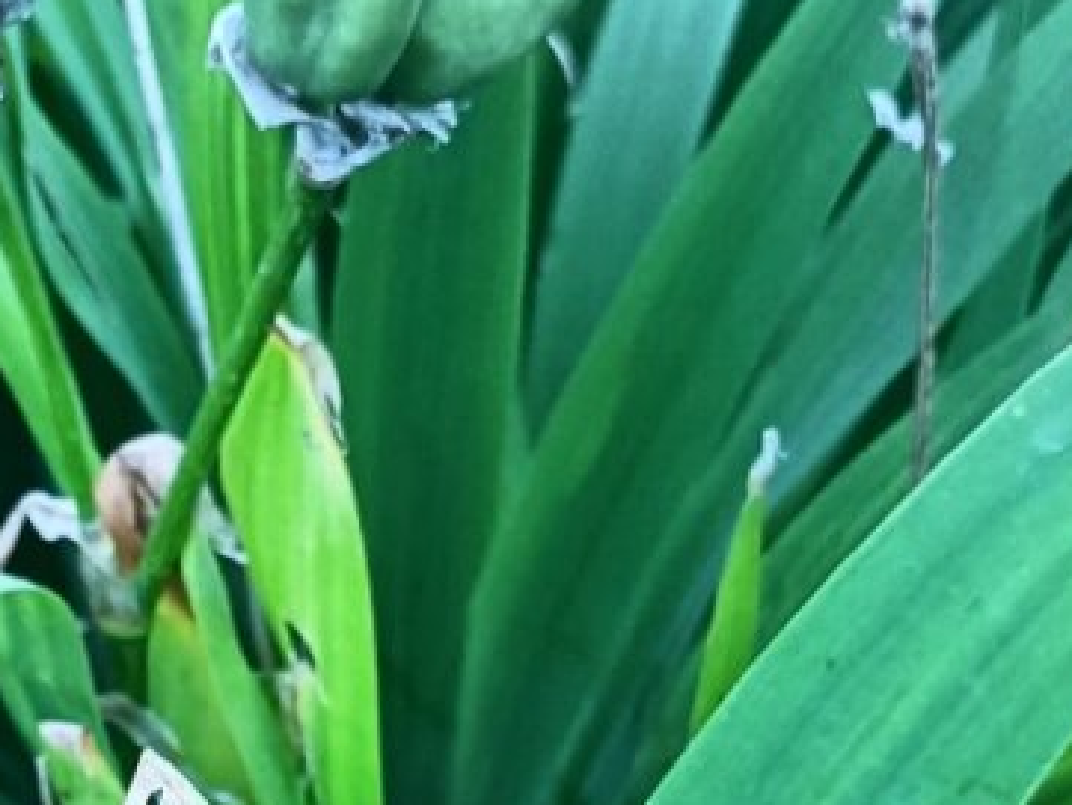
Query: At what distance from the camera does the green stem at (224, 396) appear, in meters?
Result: 0.357
